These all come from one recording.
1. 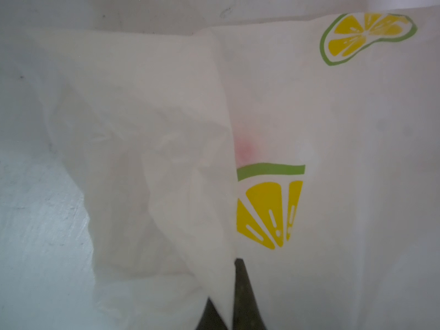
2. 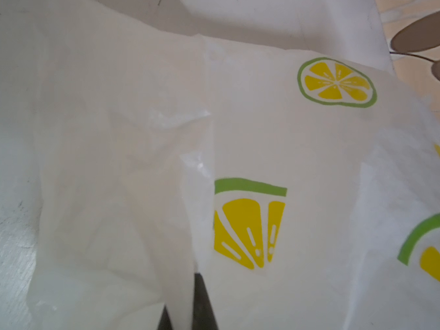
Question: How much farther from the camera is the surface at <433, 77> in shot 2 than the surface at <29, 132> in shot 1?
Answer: 37.6 centimeters

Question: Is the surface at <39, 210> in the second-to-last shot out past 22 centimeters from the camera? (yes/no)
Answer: no

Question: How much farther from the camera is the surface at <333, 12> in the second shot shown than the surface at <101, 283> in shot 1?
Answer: 15.8 centimeters

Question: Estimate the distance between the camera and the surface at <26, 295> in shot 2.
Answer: 13.4 centimeters

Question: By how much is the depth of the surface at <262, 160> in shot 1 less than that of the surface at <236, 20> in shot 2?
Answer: 5.4 centimeters

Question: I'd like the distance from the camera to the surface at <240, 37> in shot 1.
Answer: 13.6 centimeters

